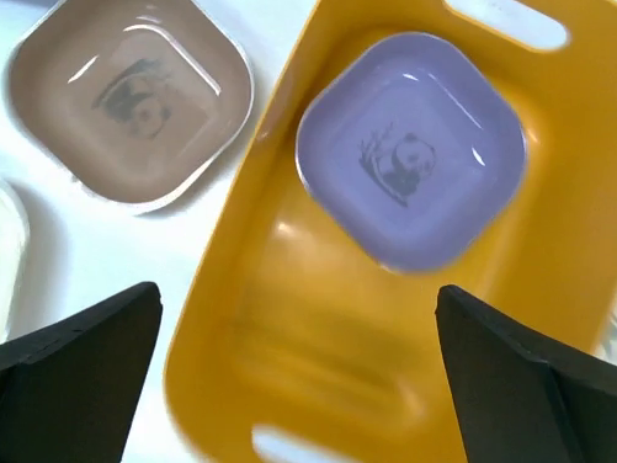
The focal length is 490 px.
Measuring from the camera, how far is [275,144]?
30.9 centimetres

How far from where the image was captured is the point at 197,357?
29.4 centimetres

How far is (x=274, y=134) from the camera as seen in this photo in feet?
0.963

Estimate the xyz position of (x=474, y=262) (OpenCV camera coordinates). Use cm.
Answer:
(12.6, 2.4, 36.4)

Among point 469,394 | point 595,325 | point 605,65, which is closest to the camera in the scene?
point 469,394

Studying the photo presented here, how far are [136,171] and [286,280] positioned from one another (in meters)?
0.134

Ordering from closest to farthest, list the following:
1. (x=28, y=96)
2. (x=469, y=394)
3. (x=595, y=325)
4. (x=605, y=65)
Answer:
(x=469, y=394), (x=595, y=325), (x=605, y=65), (x=28, y=96)

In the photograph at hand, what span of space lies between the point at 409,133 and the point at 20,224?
0.287 metres

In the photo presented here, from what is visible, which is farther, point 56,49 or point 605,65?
point 56,49

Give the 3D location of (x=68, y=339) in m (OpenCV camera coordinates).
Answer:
(-0.048, 0.022, 0.097)

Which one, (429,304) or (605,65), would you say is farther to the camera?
(429,304)

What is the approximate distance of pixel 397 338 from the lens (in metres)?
0.362

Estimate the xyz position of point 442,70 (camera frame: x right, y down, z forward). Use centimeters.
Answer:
(9.4, -11.2, 33.6)

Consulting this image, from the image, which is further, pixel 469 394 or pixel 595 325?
pixel 595 325

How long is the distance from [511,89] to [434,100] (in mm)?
63

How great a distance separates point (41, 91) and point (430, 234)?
0.291 meters

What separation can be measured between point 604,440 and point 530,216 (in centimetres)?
32.2

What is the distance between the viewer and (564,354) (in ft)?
0.290

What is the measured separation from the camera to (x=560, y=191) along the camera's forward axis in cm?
33.1

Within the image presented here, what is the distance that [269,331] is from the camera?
355mm

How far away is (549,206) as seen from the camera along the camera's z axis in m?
0.338

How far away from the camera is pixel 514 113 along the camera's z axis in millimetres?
328

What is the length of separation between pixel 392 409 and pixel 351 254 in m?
0.121
